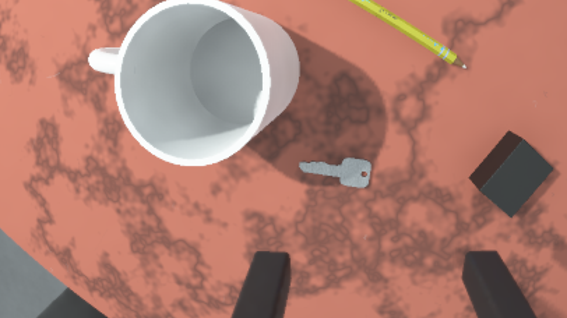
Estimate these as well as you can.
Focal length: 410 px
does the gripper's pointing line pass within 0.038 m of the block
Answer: nope
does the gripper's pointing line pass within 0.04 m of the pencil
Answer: nope
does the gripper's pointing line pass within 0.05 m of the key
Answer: yep
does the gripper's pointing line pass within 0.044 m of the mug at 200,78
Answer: nope
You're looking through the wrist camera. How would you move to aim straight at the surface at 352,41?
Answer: left: 0.006 m, up: 0.060 m
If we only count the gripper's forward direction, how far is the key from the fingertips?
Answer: 0.139 m
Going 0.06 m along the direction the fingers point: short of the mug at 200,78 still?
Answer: yep
